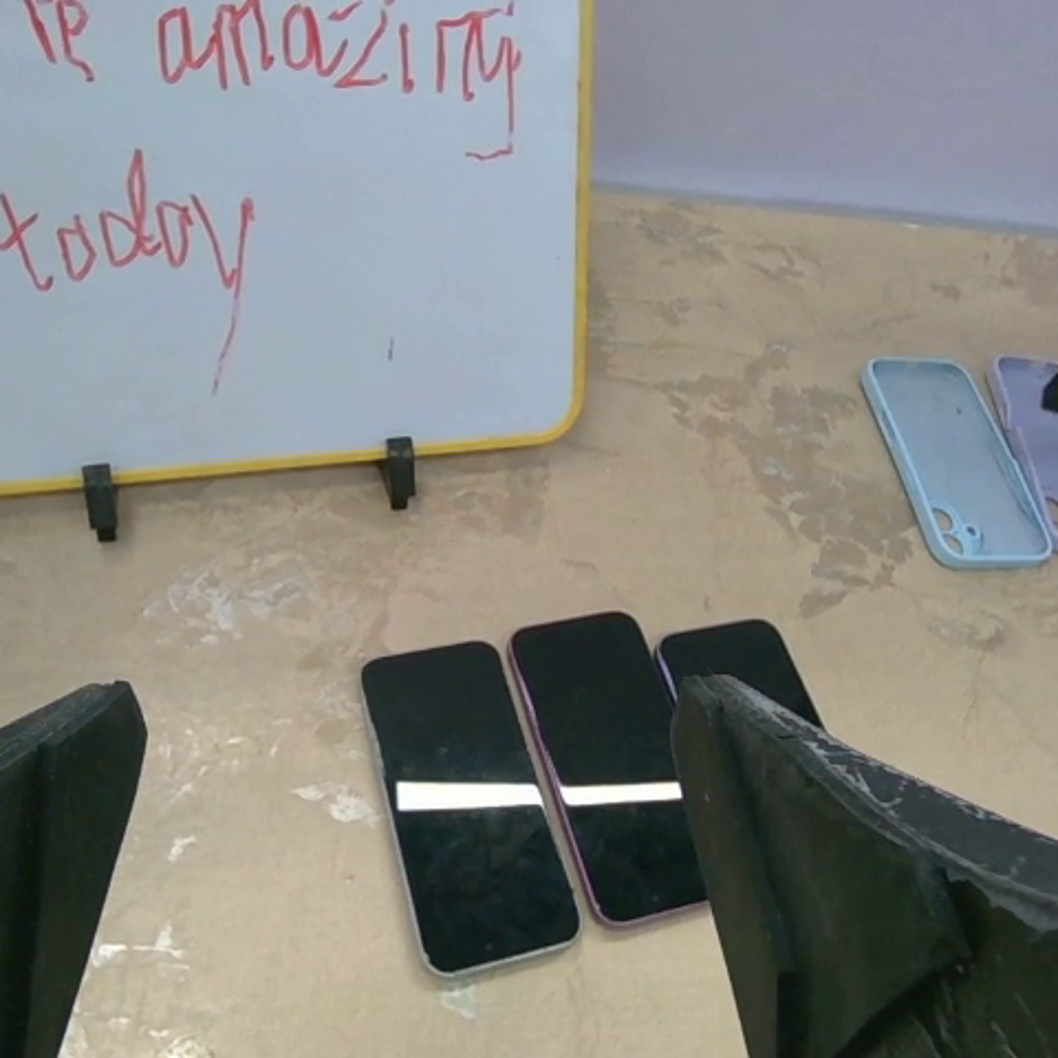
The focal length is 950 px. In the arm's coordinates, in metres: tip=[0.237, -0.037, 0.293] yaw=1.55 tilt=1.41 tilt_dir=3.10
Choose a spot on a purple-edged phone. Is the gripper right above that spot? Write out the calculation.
Purple-edged phone: pixel (600, 710)
Going straight down, the gripper lands at: (359, 980)
Offset right in the picture ~ 0.108 m
Offset up in the picture ~ 0.119 m
Picture right, in the arm's axes = (cos(yaw), sin(yaw)) = (cos(1.55), sin(1.55)) = (0.021, 1.000)
Picture up, in the arm's axes = (-sin(yaw), cos(yaw)) = (-1.000, 0.021)
Move = offset right * picture right + offset up * picture up = 0.108 * (0.021, 1.000) + 0.119 * (-1.000, 0.021) = (-0.117, 0.110) m
Goal = tip + move = (0.237, -0.037) + (-0.117, 0.110) = (0.120, 0.073) m
Length of the move = sqrt((-0.117)**2 + 0.110**2) = 0.161 m
Lined up (within 0.02 m)? 0.161 >= 0.02, so no
